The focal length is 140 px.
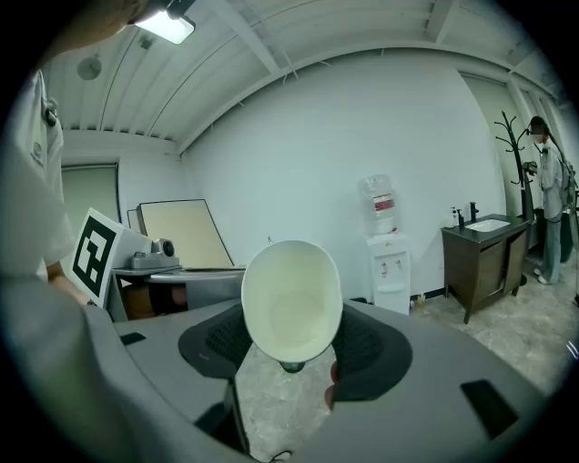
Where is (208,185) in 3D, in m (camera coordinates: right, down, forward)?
(-1.138, -0.654, 1.729)

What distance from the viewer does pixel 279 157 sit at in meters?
1.274

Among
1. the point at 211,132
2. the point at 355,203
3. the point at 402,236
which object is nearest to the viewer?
the point at 402,236

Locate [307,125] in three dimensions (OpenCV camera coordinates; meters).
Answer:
(0.166, -0.997, 1.102)

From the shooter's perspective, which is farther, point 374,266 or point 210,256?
point 210,256

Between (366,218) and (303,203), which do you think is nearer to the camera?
(366,218)

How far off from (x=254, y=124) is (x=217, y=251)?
1.656 m

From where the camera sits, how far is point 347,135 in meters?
0.991

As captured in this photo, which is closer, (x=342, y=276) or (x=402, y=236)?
(x=402, y=236)

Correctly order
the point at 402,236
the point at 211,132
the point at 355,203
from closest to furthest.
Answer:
the point at 402,236, the point at 355,203, the point at 211,132

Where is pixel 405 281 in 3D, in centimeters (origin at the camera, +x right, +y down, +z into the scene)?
(87.5, 38.1, 82.2)

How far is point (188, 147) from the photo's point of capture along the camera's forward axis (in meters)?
1.780

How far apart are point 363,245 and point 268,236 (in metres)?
0.975

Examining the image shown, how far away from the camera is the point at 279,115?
1.174 metres

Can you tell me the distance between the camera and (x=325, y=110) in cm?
100.2

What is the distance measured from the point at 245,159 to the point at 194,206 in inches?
38.89

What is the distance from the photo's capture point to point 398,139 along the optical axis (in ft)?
2.731

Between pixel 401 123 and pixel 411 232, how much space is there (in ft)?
3.110

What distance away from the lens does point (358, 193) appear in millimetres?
1071

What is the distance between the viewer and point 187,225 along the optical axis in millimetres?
1559

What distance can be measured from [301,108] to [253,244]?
5.119ft

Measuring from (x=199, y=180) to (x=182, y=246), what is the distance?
3.358 ft

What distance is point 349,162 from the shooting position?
104.2cm
